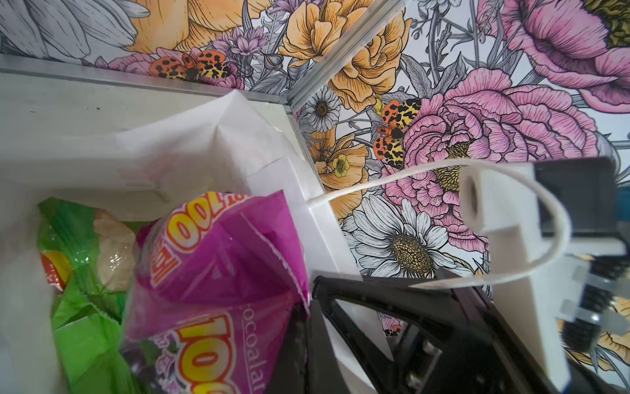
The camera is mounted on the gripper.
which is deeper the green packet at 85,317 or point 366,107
Point 366,107.
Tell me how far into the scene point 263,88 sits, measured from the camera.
Approx. 608 millimetres.
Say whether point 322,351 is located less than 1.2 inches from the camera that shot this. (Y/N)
N.
